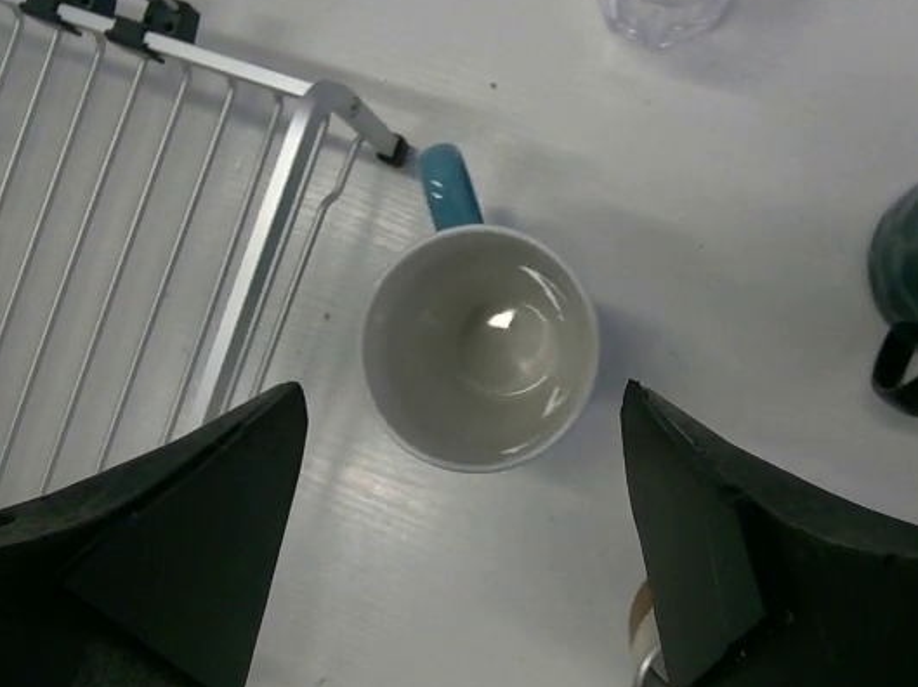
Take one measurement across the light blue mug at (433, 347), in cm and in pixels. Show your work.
True size ≈ 7.9 cm
Edges: (374, 403), (542, 245)
Apparent size = √((542 − 374)² + (403 − 245)²) = 231 px
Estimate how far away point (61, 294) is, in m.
0.361
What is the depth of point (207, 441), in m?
0.107
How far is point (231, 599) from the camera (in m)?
0.107
